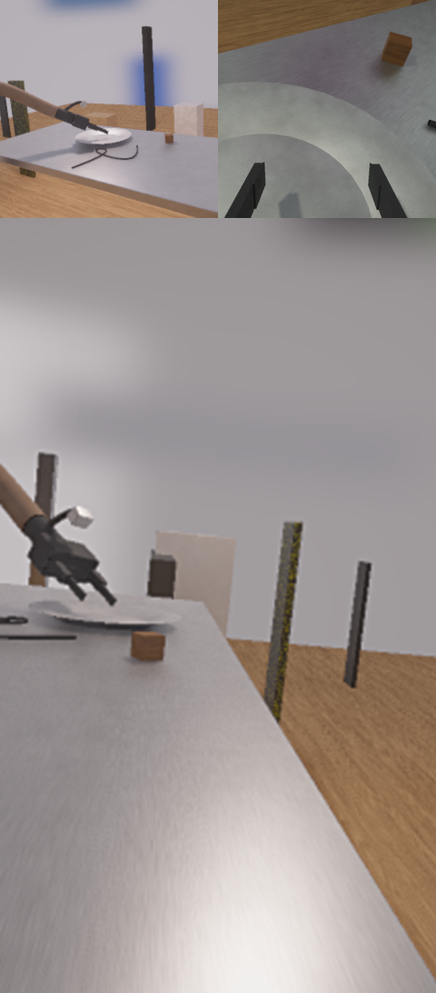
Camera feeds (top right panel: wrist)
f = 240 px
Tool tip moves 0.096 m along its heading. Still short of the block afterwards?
Yes
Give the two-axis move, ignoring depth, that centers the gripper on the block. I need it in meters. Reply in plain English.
Just 0.109 m right and 0.069 m up.
